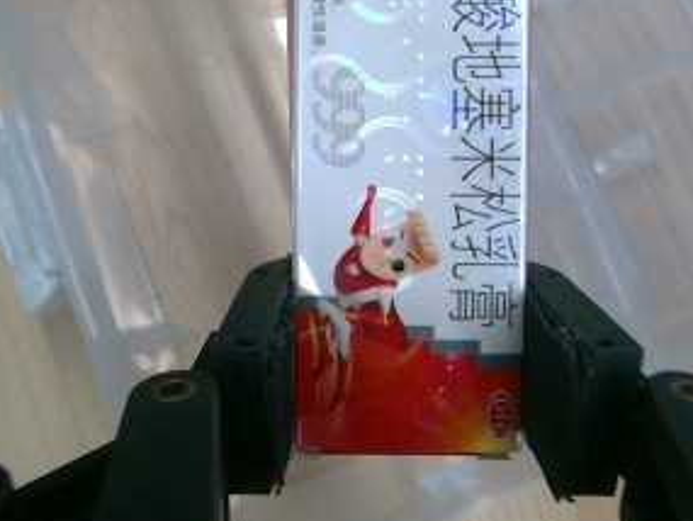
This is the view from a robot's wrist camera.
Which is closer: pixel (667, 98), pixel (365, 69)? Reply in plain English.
The closer one is pixel (365, 69).

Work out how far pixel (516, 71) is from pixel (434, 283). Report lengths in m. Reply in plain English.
I'd say 0.038 m.

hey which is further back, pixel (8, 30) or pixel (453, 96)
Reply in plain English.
It's pixel (8, 30).

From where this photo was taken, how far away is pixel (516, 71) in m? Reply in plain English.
0.089 m from the camera.

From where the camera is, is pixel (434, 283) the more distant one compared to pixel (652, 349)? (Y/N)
N

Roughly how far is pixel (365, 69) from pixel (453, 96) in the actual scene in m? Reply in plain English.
I'd say 0.016 m.

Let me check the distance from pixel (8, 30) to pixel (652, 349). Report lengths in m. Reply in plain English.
I get 0.406 m.

